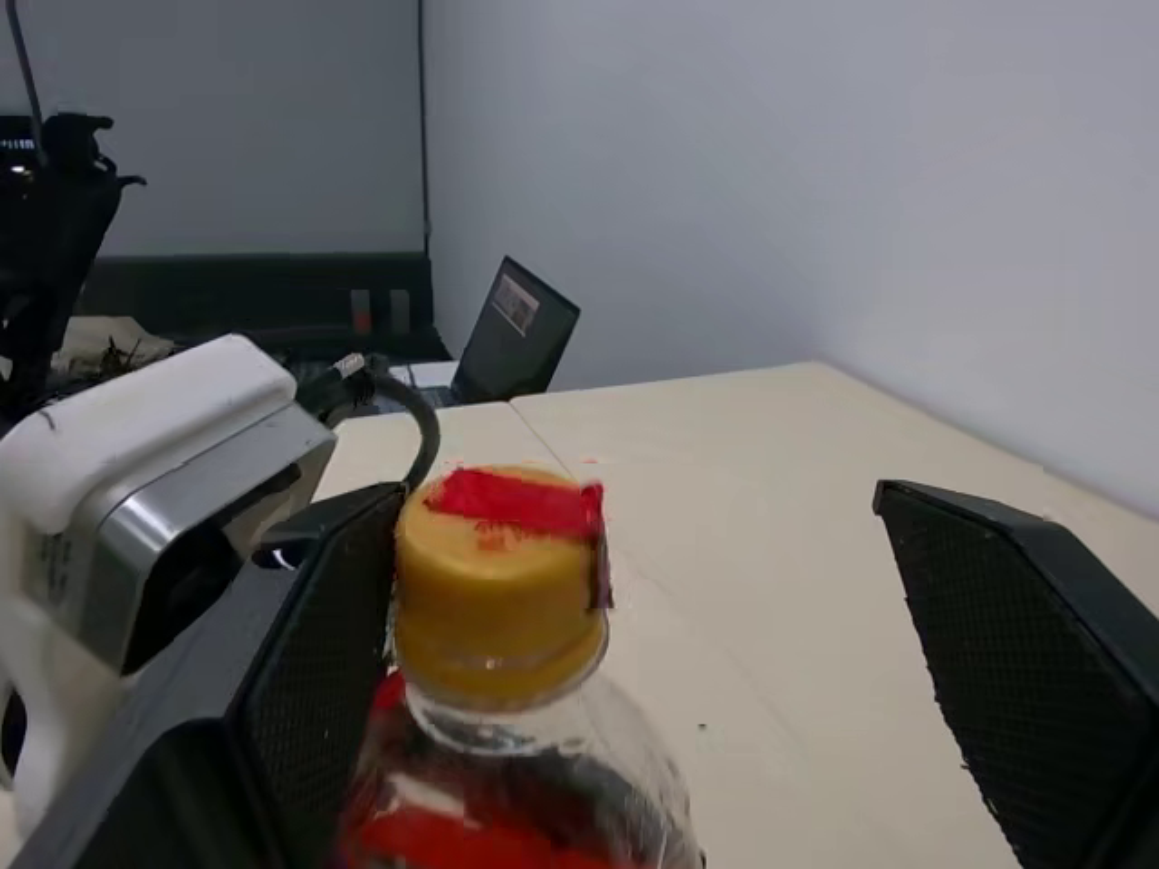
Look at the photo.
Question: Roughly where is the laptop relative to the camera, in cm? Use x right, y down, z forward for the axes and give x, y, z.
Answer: [-6.0, -14.1, 92.3]

